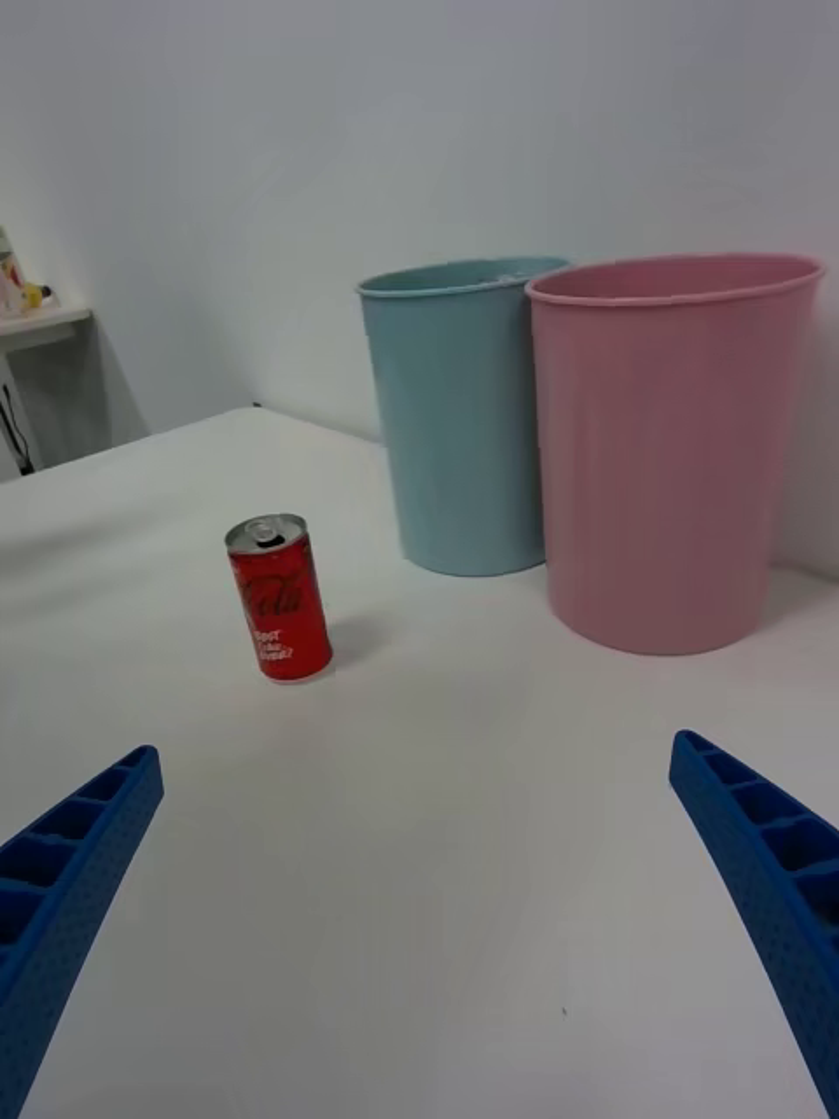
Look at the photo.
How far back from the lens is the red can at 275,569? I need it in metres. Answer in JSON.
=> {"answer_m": 0.42}
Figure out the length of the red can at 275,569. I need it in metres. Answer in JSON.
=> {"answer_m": 0.11}
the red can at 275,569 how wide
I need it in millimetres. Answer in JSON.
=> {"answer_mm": 47}
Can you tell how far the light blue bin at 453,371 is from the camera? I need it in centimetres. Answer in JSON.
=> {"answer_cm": 47}
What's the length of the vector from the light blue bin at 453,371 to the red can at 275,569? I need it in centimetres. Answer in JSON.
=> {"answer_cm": 18}
